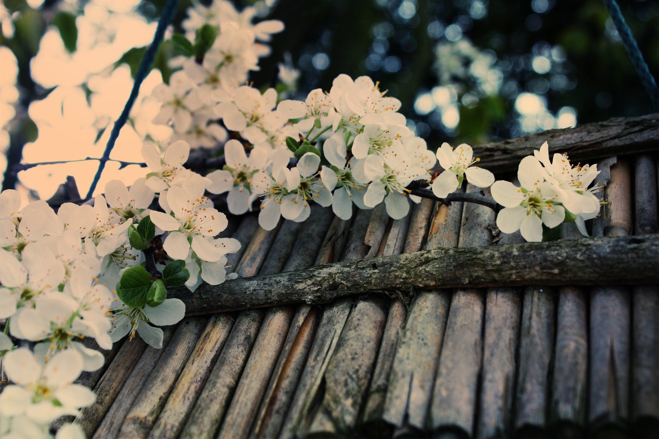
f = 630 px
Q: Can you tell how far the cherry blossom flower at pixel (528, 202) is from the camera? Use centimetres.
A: 20.0 cm
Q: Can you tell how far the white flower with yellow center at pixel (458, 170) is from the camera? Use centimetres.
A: 21.6 cm
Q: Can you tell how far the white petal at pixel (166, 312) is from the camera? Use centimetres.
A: 20.1 cm
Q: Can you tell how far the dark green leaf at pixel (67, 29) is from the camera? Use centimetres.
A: 30.6 cm
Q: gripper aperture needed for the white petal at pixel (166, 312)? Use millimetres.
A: 8 mm
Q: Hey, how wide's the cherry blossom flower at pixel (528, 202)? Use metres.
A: 0.026 m
